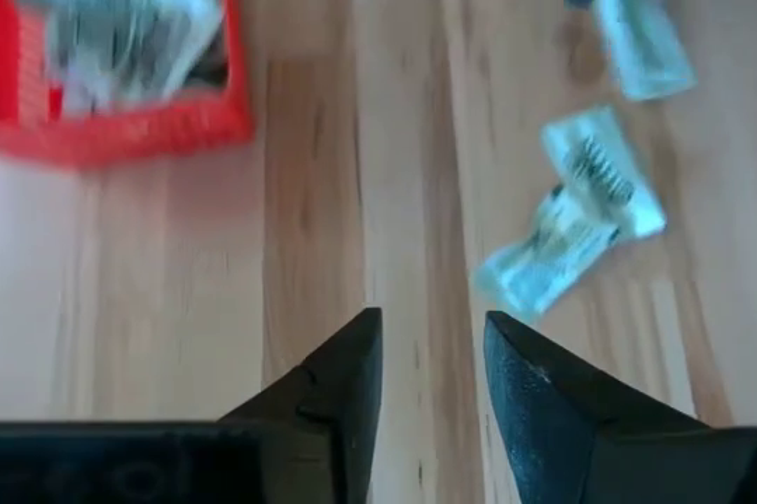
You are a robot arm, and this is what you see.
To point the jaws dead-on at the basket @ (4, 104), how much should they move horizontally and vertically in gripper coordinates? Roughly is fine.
left: 17 cm, up: 5 cm
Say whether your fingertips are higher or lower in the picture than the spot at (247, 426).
higher
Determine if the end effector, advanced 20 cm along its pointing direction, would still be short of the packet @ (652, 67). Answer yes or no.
no
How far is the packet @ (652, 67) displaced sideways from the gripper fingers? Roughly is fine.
right: 11 cm
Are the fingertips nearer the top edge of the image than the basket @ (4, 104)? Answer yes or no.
no
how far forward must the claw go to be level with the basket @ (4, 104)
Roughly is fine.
9 cm
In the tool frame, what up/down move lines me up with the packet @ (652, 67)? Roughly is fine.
up: 7 cm
